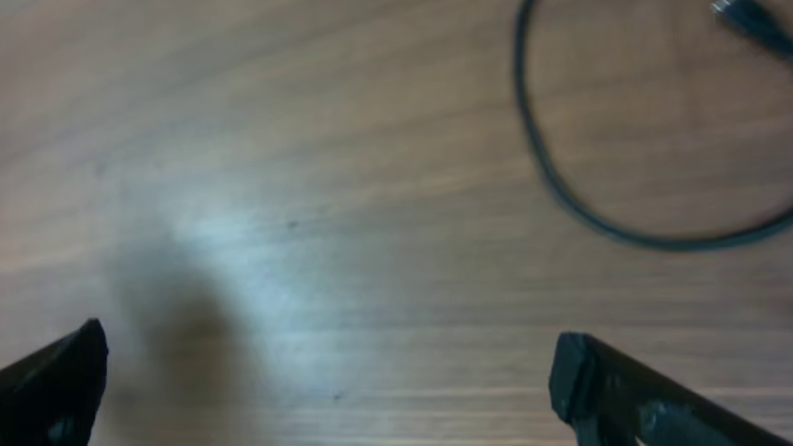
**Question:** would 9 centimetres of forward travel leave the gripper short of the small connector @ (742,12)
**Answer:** yes

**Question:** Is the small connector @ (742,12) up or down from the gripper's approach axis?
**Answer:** up

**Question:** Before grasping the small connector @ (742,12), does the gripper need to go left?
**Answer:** no

